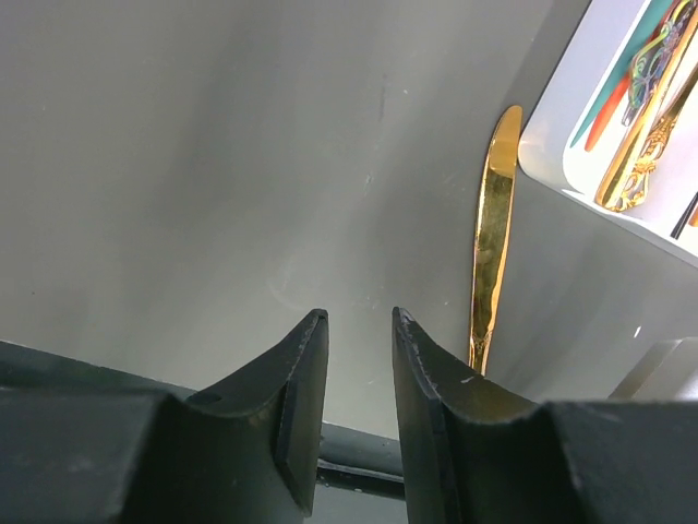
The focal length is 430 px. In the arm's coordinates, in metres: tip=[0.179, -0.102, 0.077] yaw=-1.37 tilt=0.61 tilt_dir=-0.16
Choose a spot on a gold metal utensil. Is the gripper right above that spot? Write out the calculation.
Gold metal utensil: pixel (500, 163)
Spot straight below the gripper: (326, 261)
Gap right in the image ≈ 0.089 m
Gap up in the image ≈ 0.045 m
Image right, in the arm's axes = (cos(yaw), sin(yaw)) = (cos(-1.37), sin(-1.37)) = (0.199, -0.980)
Image up, in the arm's axes = (-sin(yaw), cos(yaw)) = (0.980, 0.199)
Move = gap right × image right + gap up × image up = 0.089 × (0.199, -0.980) + 0.045 × (0.980, 0.199) = (0.062, -0.078) m
Goal = tip + move = (0.179, -0.102) + (0.062, -0.078) = (0.241, -0.180) m
Length of the move = √(0.062² + (-0.078)²) = 0.100 m
Lined up (within 0.02 m)? 0.100 ≥ 0.02, so no
